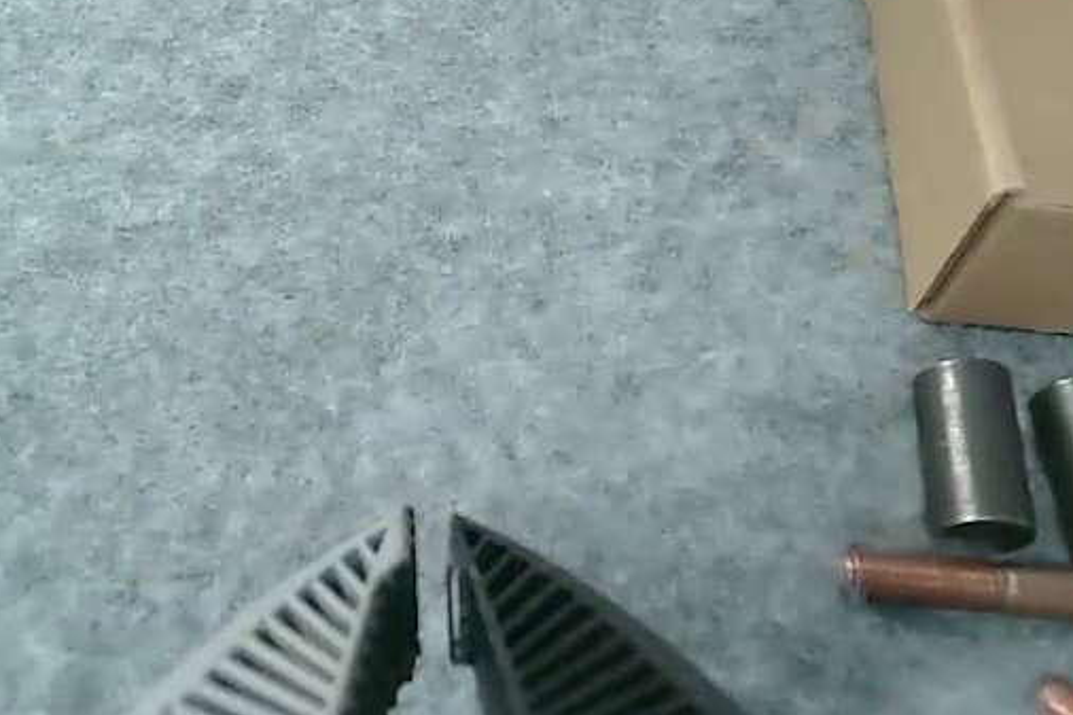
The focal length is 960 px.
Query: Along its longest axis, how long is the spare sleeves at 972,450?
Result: 3.4 centimetres.
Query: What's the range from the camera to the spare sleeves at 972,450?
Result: 17.2 centimetres.
